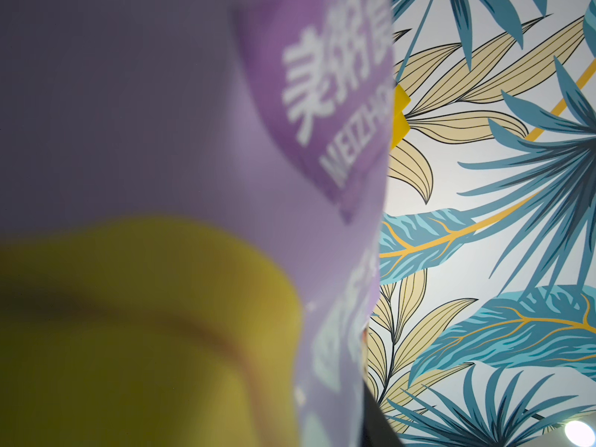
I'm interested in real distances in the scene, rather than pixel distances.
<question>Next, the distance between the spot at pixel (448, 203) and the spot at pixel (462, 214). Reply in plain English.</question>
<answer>Approximately 3.7 centimeters.</answer>
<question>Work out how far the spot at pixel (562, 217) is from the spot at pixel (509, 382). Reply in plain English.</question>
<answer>That's roughly 38.8 centimeters.</answer>
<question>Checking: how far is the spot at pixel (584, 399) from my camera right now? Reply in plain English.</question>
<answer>60.8 centimeters.</answer>
